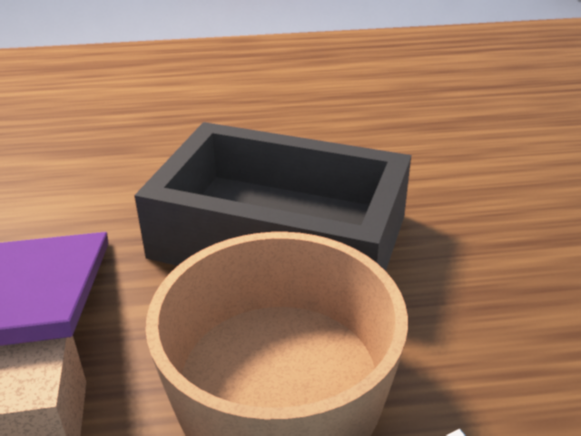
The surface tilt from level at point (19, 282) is 21°.
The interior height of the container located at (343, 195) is 2.4 centimeters.
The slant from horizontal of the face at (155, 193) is 0°.
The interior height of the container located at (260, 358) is 3.0 centimeters.
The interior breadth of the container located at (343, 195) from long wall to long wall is 4.8 centimeters.
